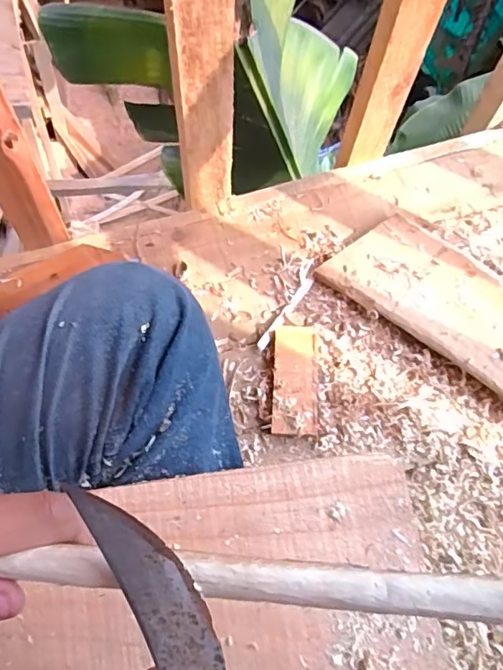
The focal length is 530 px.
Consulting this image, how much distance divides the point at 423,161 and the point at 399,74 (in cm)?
14.5

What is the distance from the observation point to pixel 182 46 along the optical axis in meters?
0.46

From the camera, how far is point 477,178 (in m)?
0.69

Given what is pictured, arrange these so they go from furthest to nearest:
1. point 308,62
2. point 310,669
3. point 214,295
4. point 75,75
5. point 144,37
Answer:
point 308,62 > point 75,75 > point 144,37 > point 214,295 > point 310,669

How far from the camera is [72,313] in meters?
0.34

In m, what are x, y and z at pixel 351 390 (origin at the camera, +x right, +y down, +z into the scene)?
(0.106, 0.060, 0.575)

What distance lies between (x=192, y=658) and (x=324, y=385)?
0.42 m

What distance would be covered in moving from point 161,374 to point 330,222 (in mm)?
386

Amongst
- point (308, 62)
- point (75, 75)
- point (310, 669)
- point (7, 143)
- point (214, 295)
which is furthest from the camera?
point (308, 62)

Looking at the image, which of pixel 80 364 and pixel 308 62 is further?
pixel 308 62

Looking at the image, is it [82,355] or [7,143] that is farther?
[7,143]

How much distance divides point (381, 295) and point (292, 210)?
15.5cm

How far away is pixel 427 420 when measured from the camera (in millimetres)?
560

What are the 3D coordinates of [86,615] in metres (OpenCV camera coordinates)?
(-0.095, 0.162, 0.299)

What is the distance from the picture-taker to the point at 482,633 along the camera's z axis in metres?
0.48

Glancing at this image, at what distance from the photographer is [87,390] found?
0.33m

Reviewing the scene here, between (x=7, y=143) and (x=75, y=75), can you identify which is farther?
(x=75, y=75)

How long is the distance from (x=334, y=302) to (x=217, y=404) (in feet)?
0.88

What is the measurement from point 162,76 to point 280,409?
1.907 ft

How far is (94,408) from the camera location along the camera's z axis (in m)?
0.33

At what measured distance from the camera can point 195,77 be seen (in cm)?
49.0

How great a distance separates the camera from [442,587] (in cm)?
16.4

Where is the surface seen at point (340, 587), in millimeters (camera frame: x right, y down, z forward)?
(28, 79, 166)
